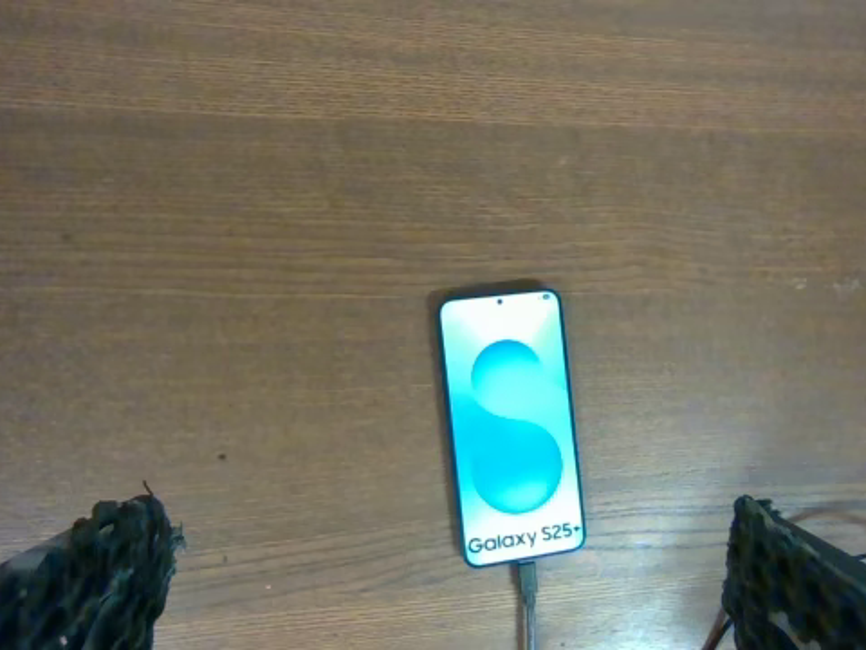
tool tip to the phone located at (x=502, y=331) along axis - 0.239 m
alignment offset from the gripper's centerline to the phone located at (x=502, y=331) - right: 0.025 m / down: 0.083 m
